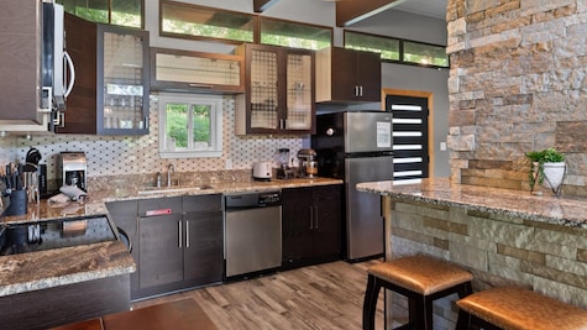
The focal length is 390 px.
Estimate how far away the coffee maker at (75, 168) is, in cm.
351.6
